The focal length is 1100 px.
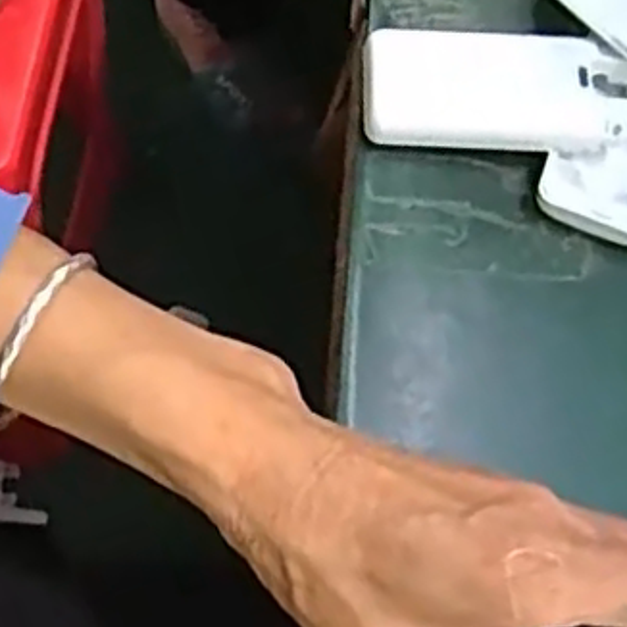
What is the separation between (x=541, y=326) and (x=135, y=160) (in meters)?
0.893

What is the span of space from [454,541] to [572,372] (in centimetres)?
11.3

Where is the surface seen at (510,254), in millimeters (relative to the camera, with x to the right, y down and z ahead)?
(67, -21, 393)

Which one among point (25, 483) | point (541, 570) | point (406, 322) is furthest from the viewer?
point (25, 483)

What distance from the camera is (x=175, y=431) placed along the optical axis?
0.305 meters

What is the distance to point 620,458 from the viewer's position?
37.5 cm

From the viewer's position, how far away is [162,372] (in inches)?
12.14

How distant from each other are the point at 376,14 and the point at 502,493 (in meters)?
0.193

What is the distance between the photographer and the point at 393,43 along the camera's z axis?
39.1 centimetres

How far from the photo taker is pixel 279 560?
300mm

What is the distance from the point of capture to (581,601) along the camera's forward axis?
28.7cm

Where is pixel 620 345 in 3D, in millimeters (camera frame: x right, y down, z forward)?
(103, 10, 391)

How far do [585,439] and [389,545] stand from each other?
0.360 ft

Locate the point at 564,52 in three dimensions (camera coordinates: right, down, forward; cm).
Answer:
(8.7, -9.2, 39.6)

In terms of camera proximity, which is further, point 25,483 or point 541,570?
point 25,483

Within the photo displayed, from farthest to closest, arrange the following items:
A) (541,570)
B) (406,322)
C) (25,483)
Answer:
(25,483)
(406,322)
(541,570)

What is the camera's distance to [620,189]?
40.4 cm

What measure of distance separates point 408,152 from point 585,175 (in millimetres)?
63

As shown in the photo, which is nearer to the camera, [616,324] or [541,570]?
[541,570]

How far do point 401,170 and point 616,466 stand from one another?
0.122 metres

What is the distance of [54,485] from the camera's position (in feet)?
3.427

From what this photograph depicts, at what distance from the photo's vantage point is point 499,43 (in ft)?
1.297
